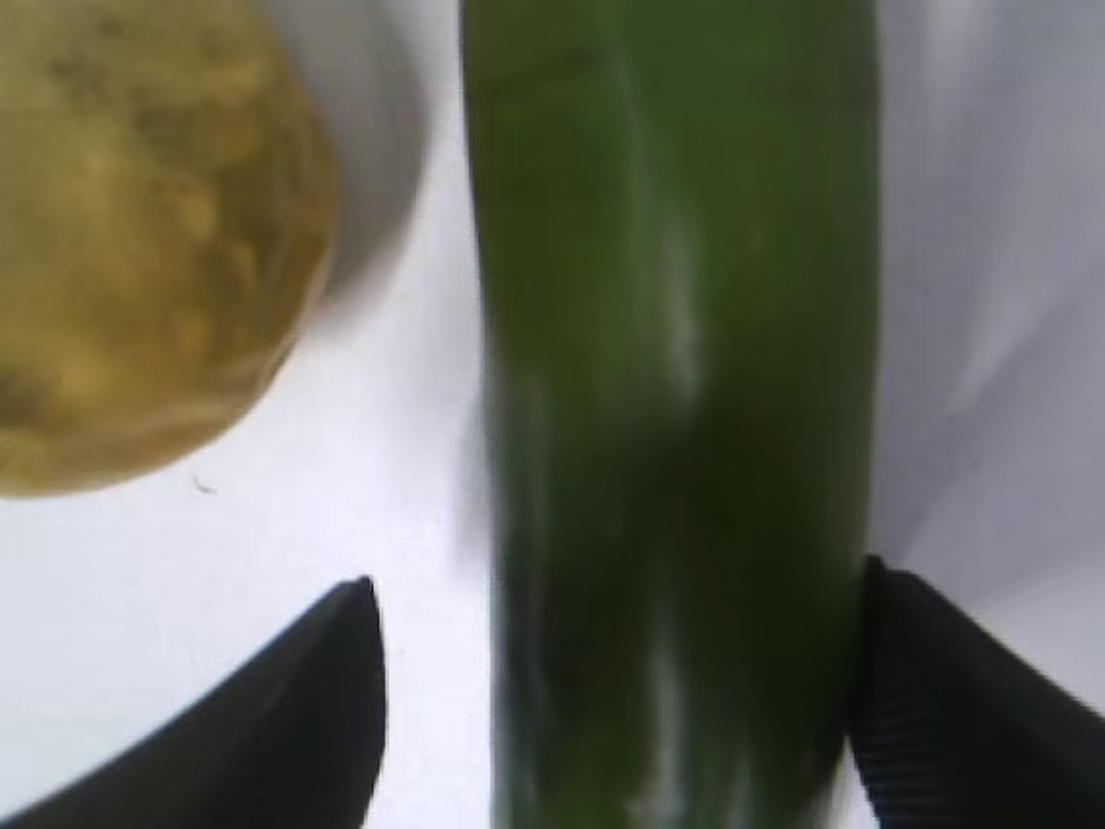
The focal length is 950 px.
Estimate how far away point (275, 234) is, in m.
0.103
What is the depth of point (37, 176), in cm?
8.3
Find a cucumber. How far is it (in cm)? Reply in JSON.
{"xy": [672, 390], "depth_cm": 8.7}
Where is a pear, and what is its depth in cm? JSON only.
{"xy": [137, 234], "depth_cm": 8.9}
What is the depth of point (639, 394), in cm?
8.8
